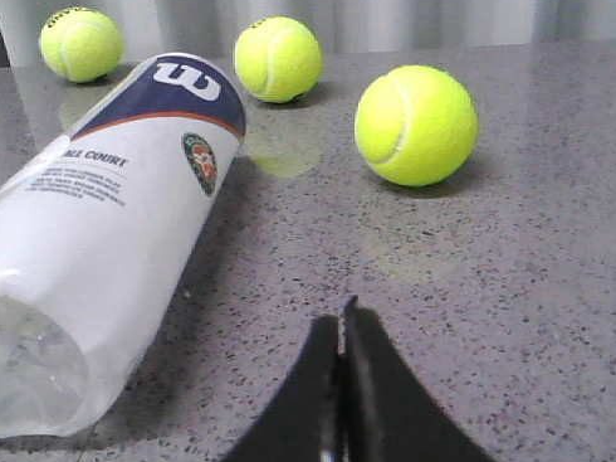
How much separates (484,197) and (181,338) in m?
0.18

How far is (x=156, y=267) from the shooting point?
21.7 centimetres

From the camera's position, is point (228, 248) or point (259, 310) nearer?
point (259, 310)

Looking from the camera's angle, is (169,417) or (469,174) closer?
(169,417)

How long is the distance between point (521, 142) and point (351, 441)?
0.33 m

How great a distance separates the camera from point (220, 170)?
299mm

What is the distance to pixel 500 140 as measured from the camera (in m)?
0.40

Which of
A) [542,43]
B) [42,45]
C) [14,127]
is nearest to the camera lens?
[14,127]

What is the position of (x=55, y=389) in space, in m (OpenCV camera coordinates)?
(-0.075, 0.047, 0.194)

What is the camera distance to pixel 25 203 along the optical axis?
20.0cm

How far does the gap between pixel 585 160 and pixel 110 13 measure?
1.612 feet

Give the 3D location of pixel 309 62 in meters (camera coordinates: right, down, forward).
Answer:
(0.001, -0.129, 0.466)

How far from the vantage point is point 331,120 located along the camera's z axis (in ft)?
1.47

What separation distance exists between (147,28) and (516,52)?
366mm

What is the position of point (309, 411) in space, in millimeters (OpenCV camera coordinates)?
(0, 23, 82)

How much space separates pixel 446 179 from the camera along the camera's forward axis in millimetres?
352

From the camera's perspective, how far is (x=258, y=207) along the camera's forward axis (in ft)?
1.11

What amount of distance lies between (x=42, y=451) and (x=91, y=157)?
0.325ft

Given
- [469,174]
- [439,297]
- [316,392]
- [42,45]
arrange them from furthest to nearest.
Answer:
[42,45]
[469,174]
[439,297]
[316,392]

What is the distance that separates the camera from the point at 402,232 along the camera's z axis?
0.31m

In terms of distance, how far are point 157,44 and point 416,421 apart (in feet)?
2.02

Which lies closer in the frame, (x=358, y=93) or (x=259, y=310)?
(x=259, y=310)

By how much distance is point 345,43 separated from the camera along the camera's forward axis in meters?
0.64
